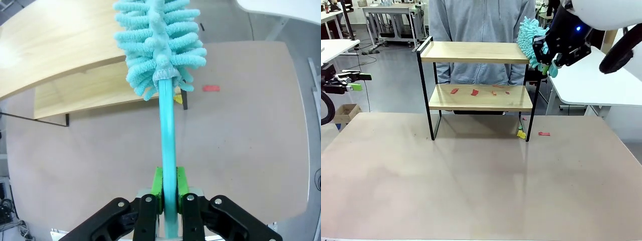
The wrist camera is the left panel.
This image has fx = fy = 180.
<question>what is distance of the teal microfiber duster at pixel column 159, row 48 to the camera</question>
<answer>12.2 cm</answer>
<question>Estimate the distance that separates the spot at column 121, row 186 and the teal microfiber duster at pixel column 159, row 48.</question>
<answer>48.4 cm</answer>
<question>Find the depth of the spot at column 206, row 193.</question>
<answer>48.3 cm</answer>
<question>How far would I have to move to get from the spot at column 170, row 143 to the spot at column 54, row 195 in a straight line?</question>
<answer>63.6 cm</answer>
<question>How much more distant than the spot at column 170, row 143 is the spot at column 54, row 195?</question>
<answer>43.1 cm</answer>
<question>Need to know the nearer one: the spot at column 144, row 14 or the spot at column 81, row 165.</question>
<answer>the spot at column 144, row 14</answer>
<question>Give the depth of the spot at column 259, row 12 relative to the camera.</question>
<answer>52.8 cm</answer>
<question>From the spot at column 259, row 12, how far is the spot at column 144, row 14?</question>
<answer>66.0 cm</answer>
